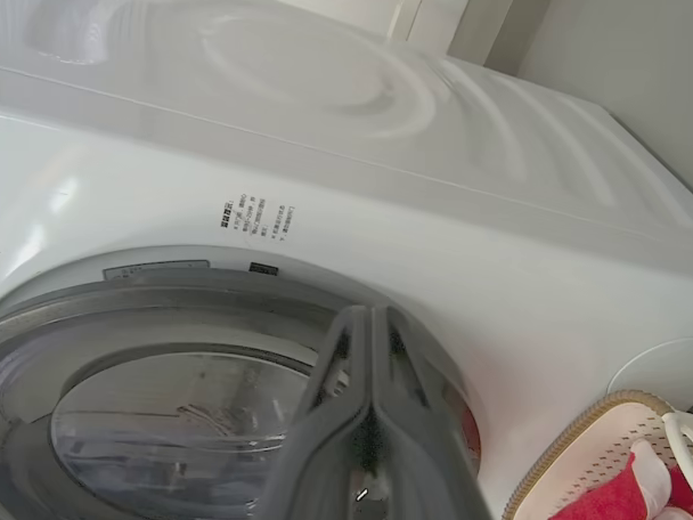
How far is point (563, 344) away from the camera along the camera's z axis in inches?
18.90

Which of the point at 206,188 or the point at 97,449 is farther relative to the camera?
the point at 97,449

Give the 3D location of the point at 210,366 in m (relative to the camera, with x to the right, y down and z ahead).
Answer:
(-0.116, 0.090, 0.479)

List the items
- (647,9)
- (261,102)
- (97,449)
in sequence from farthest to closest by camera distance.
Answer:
(647,9) → (97,449) → (261,102)

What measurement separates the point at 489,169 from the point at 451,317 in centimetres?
13.7

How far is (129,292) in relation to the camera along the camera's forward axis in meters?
0.375

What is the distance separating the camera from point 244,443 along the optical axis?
0.562 meters

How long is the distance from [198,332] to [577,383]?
33.6 centimetres

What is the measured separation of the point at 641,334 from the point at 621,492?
129mm

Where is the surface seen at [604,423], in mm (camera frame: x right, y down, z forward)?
(233, 148, 512)

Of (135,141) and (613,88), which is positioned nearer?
(135,141)

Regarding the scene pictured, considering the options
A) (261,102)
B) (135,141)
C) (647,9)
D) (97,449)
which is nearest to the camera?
(135,141)

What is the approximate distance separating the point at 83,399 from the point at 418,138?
0.371 meters

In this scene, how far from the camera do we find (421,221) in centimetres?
39.8

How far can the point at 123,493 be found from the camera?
59.8 centimetres

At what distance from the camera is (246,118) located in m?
0.427

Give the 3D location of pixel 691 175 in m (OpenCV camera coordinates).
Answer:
(0.394, -0.097, 0.631)

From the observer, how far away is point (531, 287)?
439 mm

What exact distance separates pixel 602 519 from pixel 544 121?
41.5cm

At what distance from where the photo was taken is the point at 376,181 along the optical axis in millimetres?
412

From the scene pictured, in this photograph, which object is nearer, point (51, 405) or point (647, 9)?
point (51, 405)

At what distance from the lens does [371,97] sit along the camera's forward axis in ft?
1.767

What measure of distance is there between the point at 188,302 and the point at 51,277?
10.4 cm
